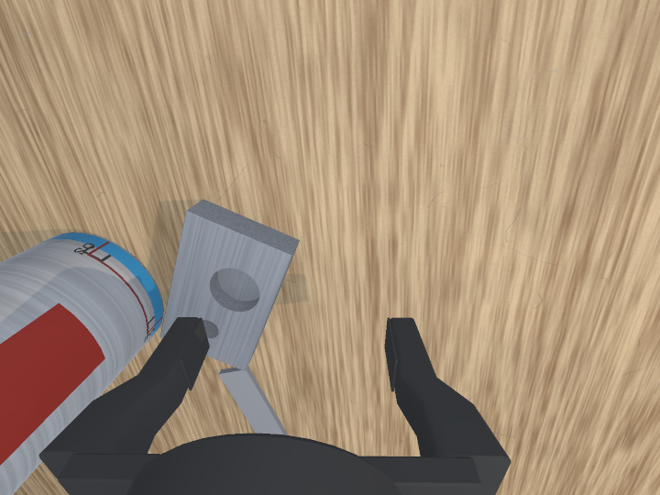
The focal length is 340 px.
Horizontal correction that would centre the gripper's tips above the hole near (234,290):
3.2 cm
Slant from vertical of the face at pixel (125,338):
0°
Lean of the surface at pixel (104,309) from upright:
0°
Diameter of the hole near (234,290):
2.2 cm
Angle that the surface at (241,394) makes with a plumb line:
90°
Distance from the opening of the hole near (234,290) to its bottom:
0.8 cm
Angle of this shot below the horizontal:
62°
